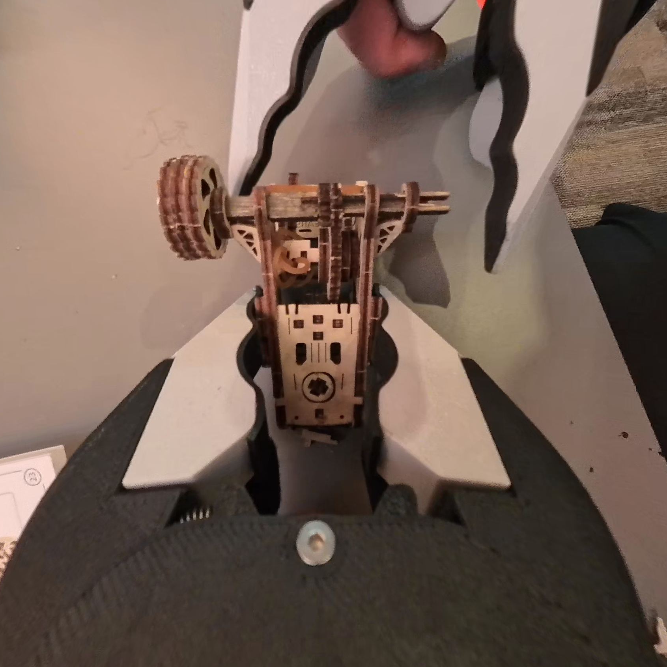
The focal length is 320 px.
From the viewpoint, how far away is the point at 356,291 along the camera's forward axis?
0.122 meters

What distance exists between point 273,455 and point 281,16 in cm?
16.4

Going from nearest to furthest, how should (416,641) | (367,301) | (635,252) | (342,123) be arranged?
(416,641) → (367,301) → (342,123) → (635,252)

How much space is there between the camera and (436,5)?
0.120 metres

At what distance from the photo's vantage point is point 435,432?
0.239 ft

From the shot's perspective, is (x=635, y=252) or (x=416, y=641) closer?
(x=416, y=641)

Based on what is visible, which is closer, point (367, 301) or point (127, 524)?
point (127, 524)

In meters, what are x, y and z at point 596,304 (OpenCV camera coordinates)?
(0.133, -0.015, 0.168)

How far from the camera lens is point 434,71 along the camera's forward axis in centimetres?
19.8

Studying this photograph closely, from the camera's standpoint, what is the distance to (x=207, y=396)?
79 mm

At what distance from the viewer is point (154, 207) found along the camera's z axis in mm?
169

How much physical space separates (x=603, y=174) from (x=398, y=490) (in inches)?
53.15

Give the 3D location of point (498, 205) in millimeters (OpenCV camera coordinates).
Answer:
(64, -51, 126)

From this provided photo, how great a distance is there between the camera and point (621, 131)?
104.2 centimetres

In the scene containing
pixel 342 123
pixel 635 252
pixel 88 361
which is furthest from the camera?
pixel 635 252

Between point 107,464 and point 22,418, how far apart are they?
0.127m

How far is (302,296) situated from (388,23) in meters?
0.128

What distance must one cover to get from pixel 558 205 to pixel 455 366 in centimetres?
15.0

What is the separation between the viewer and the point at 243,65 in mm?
106

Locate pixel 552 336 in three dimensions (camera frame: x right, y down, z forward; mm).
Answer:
(108, 1, 163)

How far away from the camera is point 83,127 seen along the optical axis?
0.178 metres

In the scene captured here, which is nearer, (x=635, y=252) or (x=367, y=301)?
(x=367, y=301)

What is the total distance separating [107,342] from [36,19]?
0.236 meters
